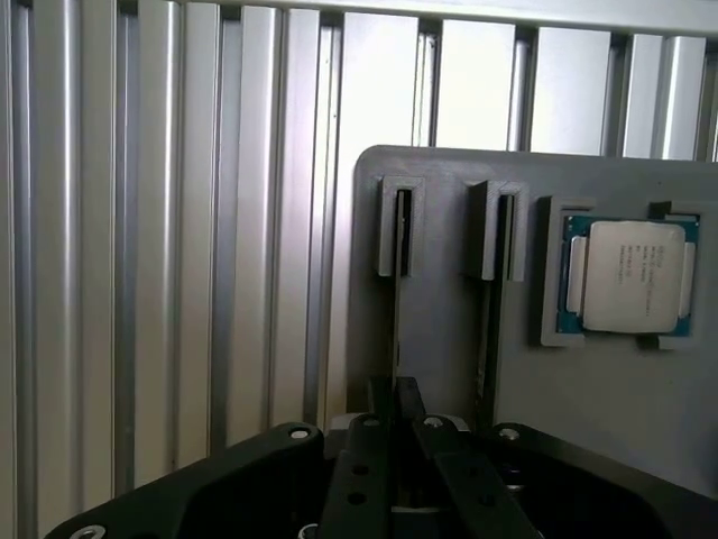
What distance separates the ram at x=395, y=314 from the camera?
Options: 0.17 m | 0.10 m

0.17 m

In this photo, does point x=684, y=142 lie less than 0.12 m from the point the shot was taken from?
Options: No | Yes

No

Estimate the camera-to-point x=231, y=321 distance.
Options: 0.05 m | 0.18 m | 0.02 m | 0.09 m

0.18 m

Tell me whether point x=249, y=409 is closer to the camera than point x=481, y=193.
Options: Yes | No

No

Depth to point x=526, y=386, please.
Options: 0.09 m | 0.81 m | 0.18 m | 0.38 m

0.18 m

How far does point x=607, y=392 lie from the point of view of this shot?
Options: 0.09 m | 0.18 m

0.18 m

